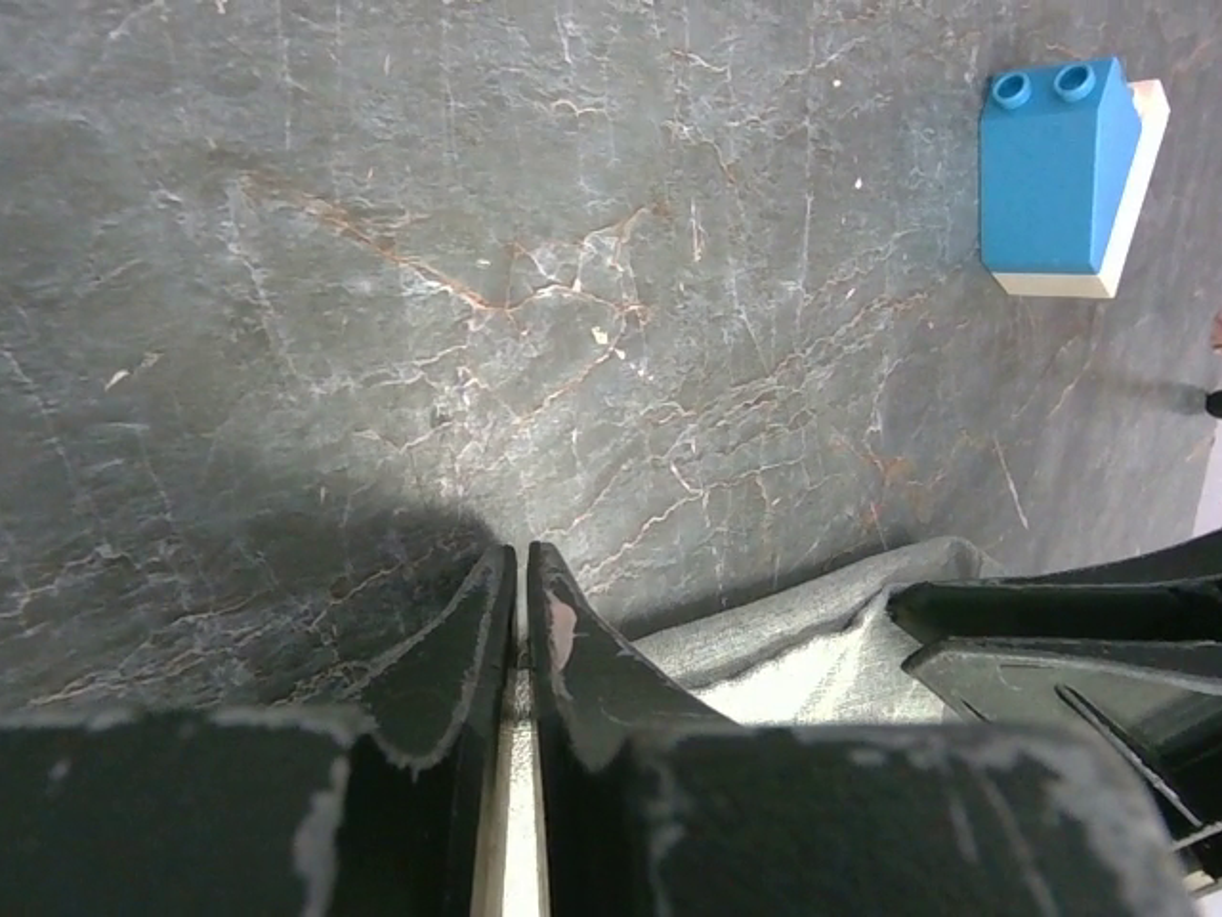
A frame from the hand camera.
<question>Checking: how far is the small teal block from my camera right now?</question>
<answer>23.0 centimetres</answer>
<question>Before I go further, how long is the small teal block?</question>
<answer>5.8 centimetres</answer>
